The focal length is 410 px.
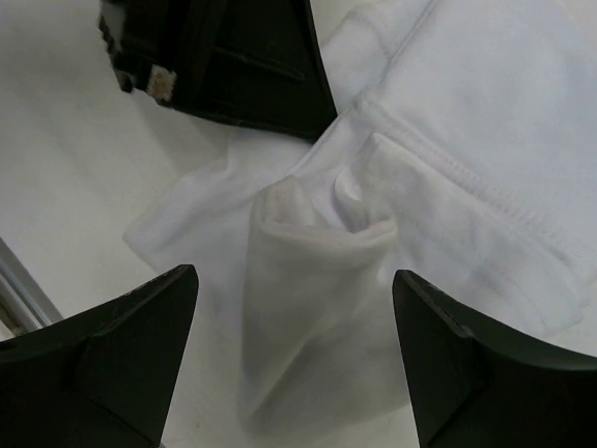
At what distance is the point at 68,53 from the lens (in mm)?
233

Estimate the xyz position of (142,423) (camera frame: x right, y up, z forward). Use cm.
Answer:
(-4.0, -5.2, 10.4)

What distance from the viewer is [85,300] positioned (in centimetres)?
23.8

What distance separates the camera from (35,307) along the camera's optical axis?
0.244 metres

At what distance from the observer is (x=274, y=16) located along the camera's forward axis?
0.496 ft

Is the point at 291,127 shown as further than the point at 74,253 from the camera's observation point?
No

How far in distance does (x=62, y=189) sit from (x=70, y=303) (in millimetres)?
67

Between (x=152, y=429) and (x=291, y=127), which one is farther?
(x=291, y=127)

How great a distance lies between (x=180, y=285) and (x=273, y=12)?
0.103 metres

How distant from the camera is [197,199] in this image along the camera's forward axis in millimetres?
190

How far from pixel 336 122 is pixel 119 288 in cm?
15.4

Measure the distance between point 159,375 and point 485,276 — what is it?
0.128m

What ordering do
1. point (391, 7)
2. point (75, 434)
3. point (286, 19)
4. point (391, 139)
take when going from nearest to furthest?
point (75, 434)
point (286, 19)
point (391, 139)
point (391, 7)

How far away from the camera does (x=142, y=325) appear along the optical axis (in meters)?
0.104

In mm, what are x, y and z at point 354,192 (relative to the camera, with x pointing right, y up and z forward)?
(25, 14, 177)

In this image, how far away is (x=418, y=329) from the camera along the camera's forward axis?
11.3 centimetres

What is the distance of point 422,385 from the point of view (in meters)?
0.110

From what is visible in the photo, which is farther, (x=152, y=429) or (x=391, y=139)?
(x=391, y=139)

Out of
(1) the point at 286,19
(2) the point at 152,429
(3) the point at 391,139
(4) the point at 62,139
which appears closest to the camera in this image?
(2) the point at 152,429

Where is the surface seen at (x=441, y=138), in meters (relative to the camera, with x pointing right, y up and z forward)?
(0.062, 0.037, 0.174)

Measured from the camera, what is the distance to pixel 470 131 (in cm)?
17.6

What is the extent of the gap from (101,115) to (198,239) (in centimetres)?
10.0

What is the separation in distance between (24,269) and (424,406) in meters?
0.242
